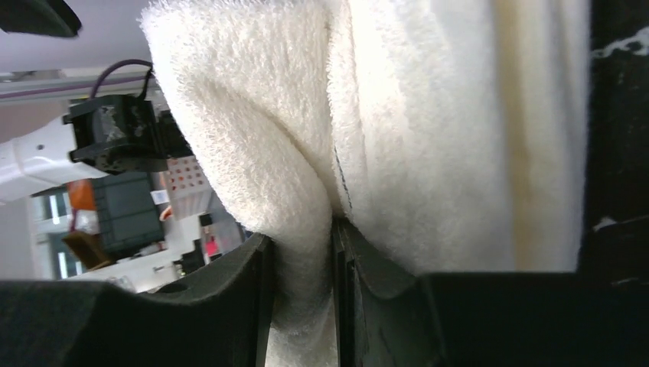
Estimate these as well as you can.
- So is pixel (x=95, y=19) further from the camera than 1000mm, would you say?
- no
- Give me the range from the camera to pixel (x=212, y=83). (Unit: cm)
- I'd estimate 11.0cm.
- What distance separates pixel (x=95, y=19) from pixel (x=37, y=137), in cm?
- About 32.0cm.
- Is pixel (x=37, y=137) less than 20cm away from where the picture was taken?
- no
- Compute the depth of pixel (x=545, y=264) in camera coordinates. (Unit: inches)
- Roughly 3.0in from the viewpoint.
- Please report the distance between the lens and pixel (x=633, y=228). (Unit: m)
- Maybe 0.062m.
